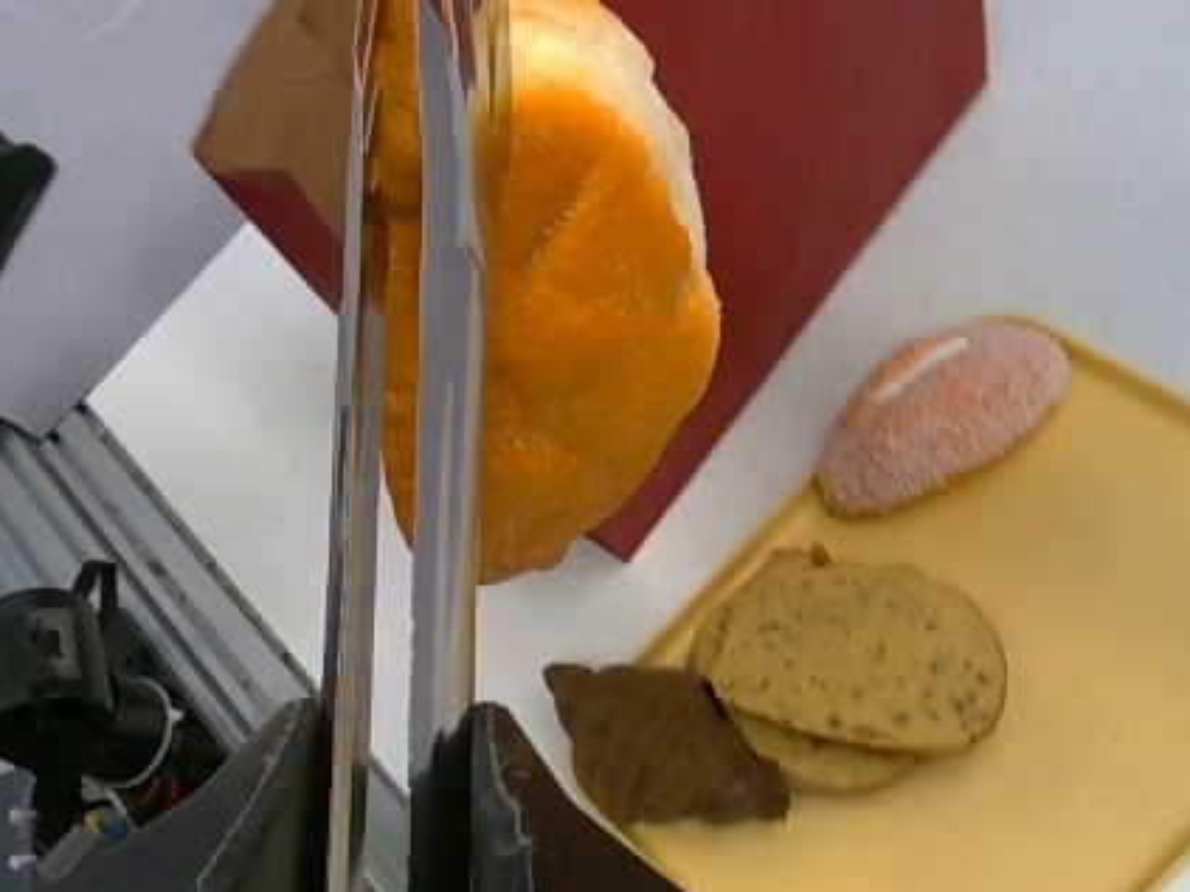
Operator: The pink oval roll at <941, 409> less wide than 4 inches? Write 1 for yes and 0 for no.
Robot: 1
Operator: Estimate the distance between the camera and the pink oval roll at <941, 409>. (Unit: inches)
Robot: ~18.5 inches.
